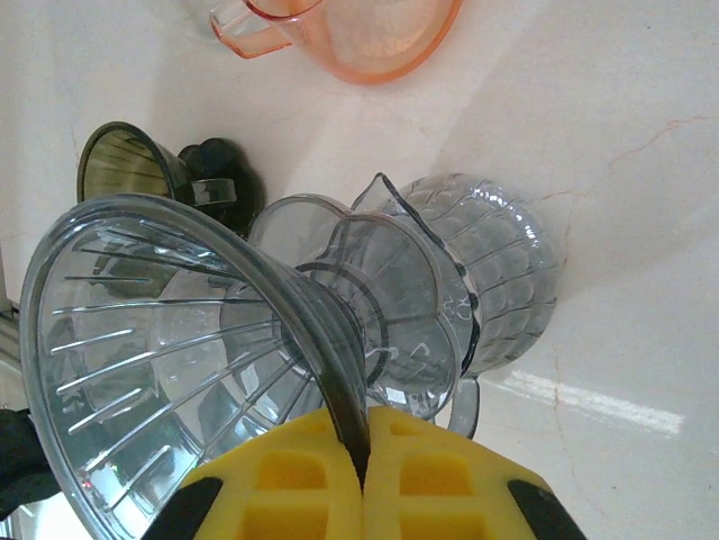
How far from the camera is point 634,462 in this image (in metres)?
0.228

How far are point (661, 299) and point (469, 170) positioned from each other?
11.4 cm

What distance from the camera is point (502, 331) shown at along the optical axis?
20.6cm

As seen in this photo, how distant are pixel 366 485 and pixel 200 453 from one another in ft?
0.315

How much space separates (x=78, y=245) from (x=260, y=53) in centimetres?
19.3

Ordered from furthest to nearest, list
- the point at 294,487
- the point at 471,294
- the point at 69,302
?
the point at 471,294
the point at 69,302
the point at 294,487

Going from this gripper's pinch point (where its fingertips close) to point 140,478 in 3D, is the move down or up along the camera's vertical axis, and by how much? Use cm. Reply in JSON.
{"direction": "down", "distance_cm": 3.0}

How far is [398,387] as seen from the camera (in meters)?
0.134

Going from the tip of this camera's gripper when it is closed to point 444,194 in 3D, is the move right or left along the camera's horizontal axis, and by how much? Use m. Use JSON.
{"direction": "right", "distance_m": 0.045}

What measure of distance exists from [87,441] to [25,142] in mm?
504

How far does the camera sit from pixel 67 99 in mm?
433

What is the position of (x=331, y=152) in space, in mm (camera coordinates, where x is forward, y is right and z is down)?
(288, -17, -77)

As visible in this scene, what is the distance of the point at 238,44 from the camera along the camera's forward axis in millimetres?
245

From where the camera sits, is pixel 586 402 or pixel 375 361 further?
pixel 586 402

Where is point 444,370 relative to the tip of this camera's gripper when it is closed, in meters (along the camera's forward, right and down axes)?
(0.043, 0.026, -0.002)

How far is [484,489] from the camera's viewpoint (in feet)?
0.198

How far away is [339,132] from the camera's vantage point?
28.2 cm

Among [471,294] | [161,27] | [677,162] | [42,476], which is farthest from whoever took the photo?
[42,476]

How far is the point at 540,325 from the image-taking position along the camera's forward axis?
0.227 m

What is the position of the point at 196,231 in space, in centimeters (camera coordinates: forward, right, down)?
(8.2, -3.0, -0.7)

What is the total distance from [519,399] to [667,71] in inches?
7.02

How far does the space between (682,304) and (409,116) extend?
0.169 m

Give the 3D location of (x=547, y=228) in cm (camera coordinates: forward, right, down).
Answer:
(22.9, 9.9, -2.1)

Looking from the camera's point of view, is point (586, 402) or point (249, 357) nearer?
point (249, 357)

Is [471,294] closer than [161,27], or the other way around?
[471,294]

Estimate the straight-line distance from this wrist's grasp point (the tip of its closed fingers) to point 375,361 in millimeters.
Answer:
38

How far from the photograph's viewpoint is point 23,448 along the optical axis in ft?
1.281
